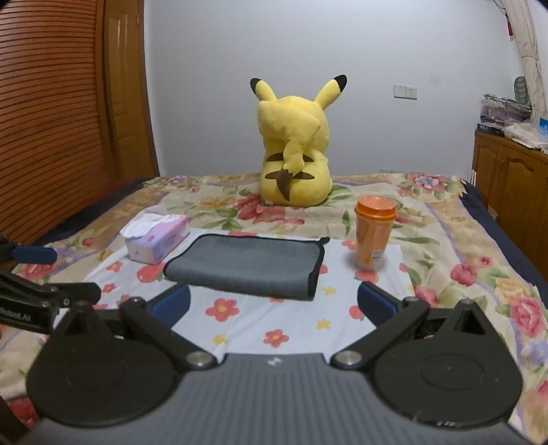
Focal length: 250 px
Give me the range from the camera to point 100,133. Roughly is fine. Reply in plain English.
Point 100,133 lies at roughly 84 centimeters from the camera.

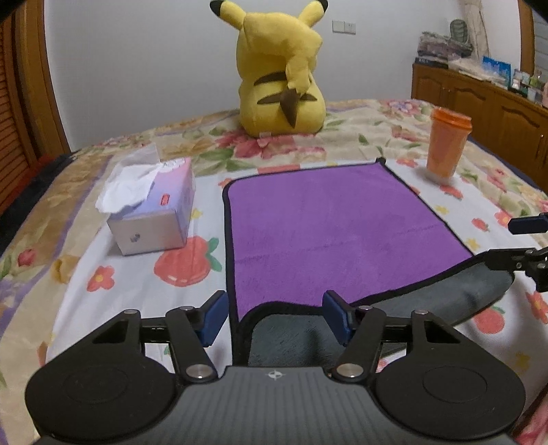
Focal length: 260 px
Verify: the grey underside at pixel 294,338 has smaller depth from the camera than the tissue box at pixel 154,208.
yes

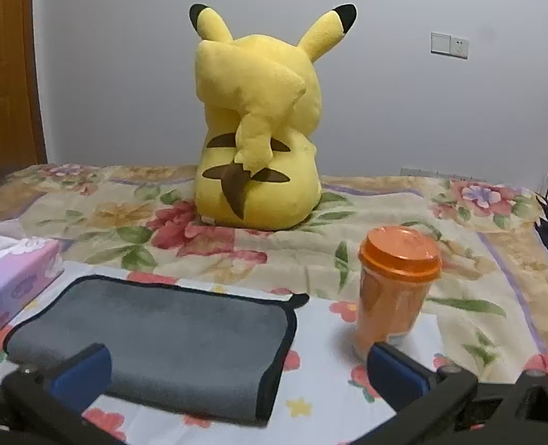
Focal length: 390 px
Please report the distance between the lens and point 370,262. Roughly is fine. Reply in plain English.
In camera coordinates, point 370,262 has a depth of 35 centimeters.

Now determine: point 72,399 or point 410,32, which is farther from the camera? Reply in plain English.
From the camera's viewpoint, the farther of point 72,399 and point 410,32 is point 410,32.

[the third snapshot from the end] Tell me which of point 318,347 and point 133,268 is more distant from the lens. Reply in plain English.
As for point 318,347 and point 133,268, the farther away is point 133,268.

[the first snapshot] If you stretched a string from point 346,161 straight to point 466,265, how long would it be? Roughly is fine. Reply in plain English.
The segment joining point 346,161 and point 466,265 has a length of 135 centimeters.

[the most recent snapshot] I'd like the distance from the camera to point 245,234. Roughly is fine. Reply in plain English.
The depth of point 245,234 is 68 centimeters.

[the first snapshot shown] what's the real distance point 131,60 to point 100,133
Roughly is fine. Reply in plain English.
Point 131,60 and point 100,133 are 113 centimeters apart.

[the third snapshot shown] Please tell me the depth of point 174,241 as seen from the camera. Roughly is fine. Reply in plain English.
Point 174,241 appears at a camera distance of 66 centimeters.

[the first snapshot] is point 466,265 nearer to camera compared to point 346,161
yes

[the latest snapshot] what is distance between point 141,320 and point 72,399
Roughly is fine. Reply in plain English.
The direct distance between point 141,320 and point 72,399 works out to 35 centimeters.

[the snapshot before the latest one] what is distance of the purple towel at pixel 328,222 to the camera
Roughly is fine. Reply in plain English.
The purple towel at pixel 328,222 is at a depth of 31 centimeters.

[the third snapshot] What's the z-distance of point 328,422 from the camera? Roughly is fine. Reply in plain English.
From the lens, point 328,422 is about 32 centimeters away.

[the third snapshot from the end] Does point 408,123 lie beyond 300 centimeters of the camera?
no

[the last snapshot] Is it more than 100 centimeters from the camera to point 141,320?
no

